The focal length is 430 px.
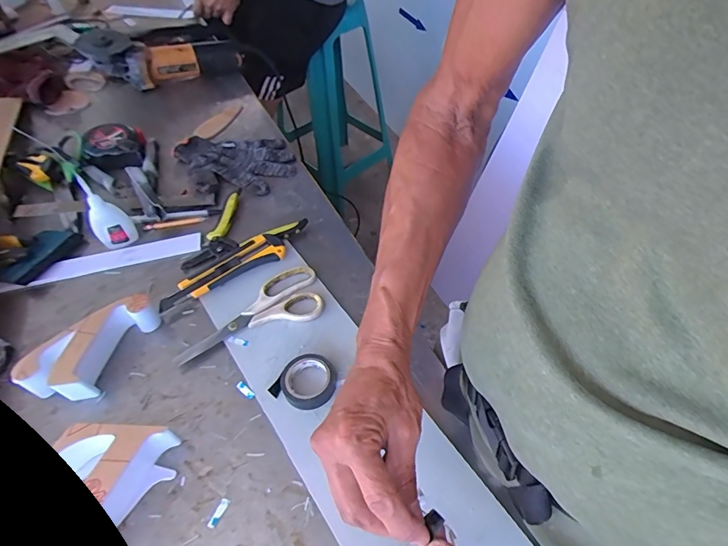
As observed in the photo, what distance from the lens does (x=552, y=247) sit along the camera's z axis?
259 millimetres

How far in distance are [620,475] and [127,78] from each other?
99.9 centimetres

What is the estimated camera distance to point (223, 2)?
1.000 meters

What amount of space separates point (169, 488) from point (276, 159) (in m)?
0.507

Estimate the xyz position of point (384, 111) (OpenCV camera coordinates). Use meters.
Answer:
(0.092, -0.677, 1.807)

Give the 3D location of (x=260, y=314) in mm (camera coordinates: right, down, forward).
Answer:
(-124, 51, 547)

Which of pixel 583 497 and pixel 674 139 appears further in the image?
pixel 583 497

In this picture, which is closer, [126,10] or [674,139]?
[674,139]

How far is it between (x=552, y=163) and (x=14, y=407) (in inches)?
23.03

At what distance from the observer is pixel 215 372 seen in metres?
0.514

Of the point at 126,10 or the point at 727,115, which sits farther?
the point at 126,10

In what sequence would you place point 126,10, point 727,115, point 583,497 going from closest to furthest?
point 727,115 → point 583,497 → point 126,10

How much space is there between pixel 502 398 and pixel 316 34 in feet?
4.035

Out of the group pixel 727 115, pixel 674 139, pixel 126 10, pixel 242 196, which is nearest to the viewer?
pixel 727 115

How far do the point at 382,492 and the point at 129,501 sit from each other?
294mm

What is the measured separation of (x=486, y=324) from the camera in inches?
11.57

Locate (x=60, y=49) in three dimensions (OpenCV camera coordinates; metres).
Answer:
(-0.618, -0.463, 0.966)

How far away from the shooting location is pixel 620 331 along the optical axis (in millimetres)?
218

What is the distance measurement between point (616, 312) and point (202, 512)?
1.335ft

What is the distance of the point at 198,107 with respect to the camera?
2.899 ft

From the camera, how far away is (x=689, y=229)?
17.0 centimetres

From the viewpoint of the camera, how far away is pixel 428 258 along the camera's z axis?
0.368 meters

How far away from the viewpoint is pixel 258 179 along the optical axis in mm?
721
